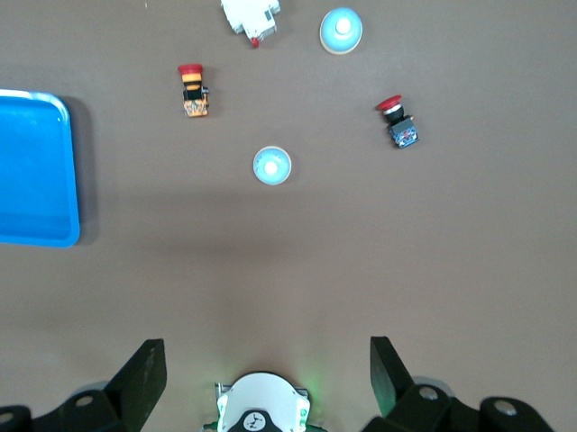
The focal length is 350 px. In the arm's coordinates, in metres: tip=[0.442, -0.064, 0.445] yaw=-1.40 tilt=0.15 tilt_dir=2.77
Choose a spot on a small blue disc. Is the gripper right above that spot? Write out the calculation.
Small blue disc: at (271, 166)
Going straight down, the gripper lands at: (302, 188)
Gap right in the image ~ -0.045 m
Gap up in the image ~ 0.042 m
Image right, in the arm's axes = (cos(yaw), sin(yaw)) = (cos(-1.40), sin(-1.40)) = (0.170, -0.985)
Image up, in the arm's axes = (-sin(yaw), cos(yaw)) = (0.985, 0.170)
Move = gap right * image right + gap up * image up = -0.045 * (0.170, -0.985) + 0.042 * (0.985, 0.170) = (0.034, 0.051) m
Target = tip + move = (0.442, -0.064) + (0.034, 0.051) = (0.476, -0.013) m
Length of the move = sqrt(0.034**2 + 0.051**2) = 0.061 m
Lined up (within 0.02 m)? 0.061 >= 0.02, so no
